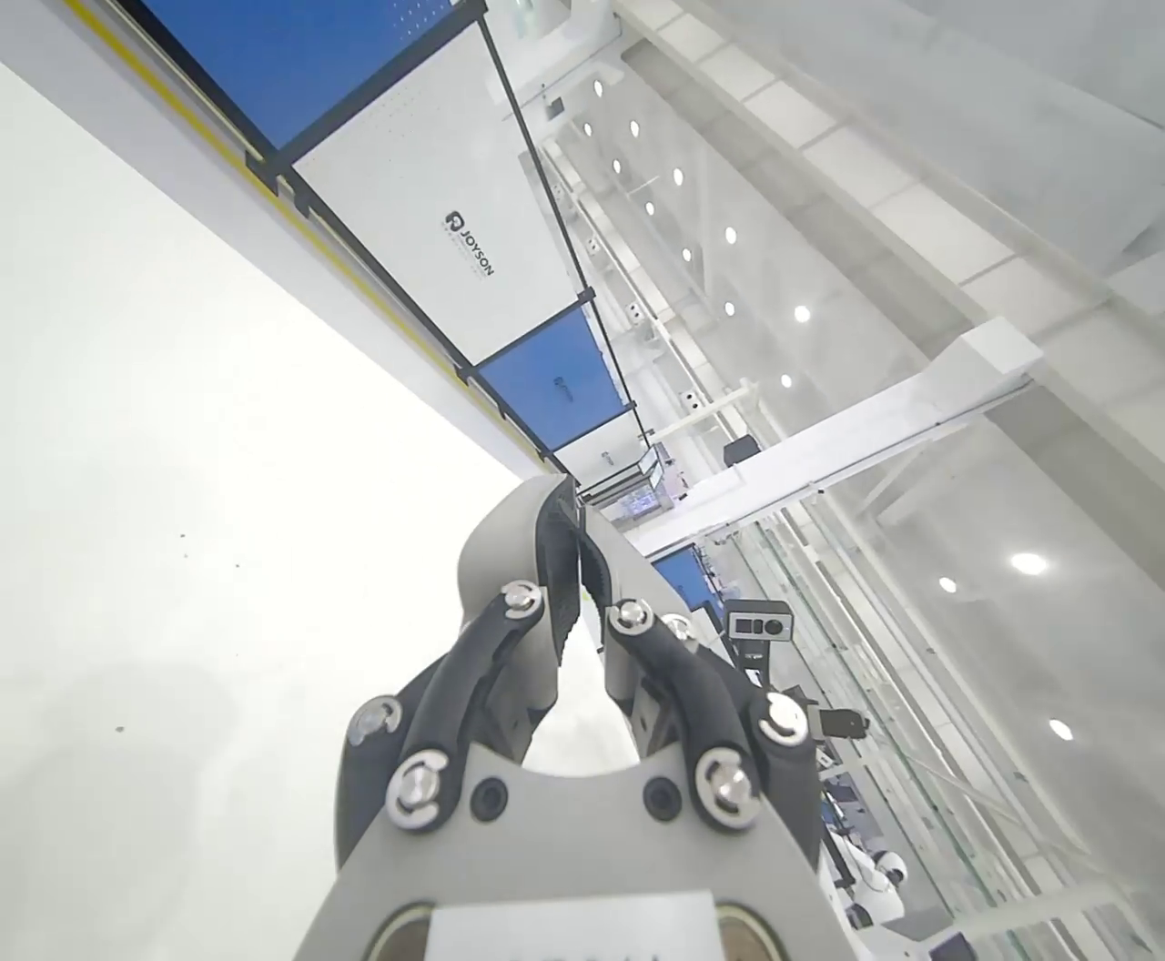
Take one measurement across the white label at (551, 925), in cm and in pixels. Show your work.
Physical span ≈ 3.4 cm
Edges: (430, 925), (717, 925)
Apparent span = 717 − 430 = 287 px
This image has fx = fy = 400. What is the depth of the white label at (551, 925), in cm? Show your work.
Distance from the camera = focal length × physical span ÷ apparent span = 400 × 3.4 ÷ 287 = 4.7 cm
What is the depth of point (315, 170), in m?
1.44
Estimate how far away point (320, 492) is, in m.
0.30
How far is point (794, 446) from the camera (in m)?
3.10
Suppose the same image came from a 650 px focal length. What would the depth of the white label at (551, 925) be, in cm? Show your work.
Distance from the camera = focal length × physical span ÷ apparent span = 650 × 3.4 ÷ 287 = 7.7 cm
